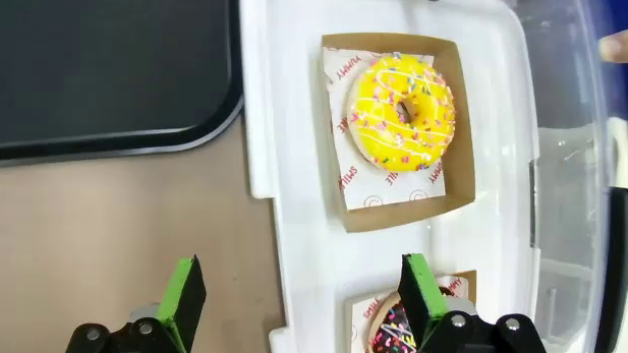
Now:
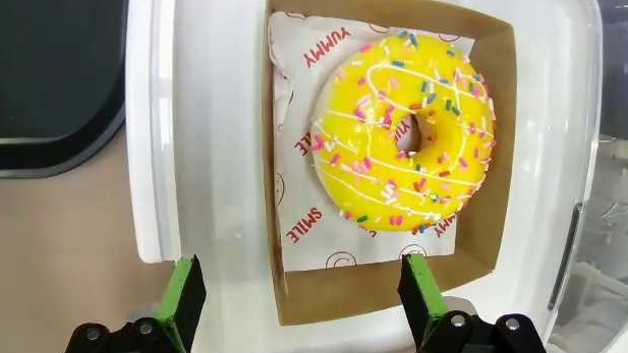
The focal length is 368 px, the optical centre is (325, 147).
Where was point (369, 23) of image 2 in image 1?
[371, 52]
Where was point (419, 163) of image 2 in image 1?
[412, 125]
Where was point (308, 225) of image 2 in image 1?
[350, 177]
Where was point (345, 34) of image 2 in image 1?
[358, 59]
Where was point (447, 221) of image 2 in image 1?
[436, 171]
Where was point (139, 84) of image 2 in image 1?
[253, 87]
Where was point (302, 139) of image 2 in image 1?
[341, 123]
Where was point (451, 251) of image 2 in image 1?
[443, 193]
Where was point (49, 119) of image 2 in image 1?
[177, 117]
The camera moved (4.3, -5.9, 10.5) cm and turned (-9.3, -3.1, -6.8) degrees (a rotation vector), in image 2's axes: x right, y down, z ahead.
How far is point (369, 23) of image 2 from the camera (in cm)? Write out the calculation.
Same point in image 1: (371, 52)
Lens distortion: small
Corrected for the turn = (371, 52) rotated by (9.3, 3.1, 6.8) degrees = (410, -8)
Disparity in x = 410 - 369 = 41 px
Pixels from centre = 410 - 325 = 85 px
Depth = (focal length × move right - pixels from centre × move ahead) / disparity = (368 × 4.3 - 85 × 10.5) / 41 = (1582.4 - 892.5) / 41 = 689.9 / 41 = 16.8 cm
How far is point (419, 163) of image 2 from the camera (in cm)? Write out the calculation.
Same point in image 1: (412, 125)
Lens distortion: small
Corrected for the turn = (412, 125) rotated by (9.3, 3.1, 6.8) degrees = (441, 75)
Disparity in y = 75 - 163 = -88 px
Pixels from centre = 75 - 147 = -72 px
Depth = (focal length × move down - pixels from centre × move ahead) / disparity = (368 × (-5.9) - (-72) × 10.5) / (-88) = (-2171.2 - (-756)) / (-88) = -1415.2 / (-88) = 16.1 cm
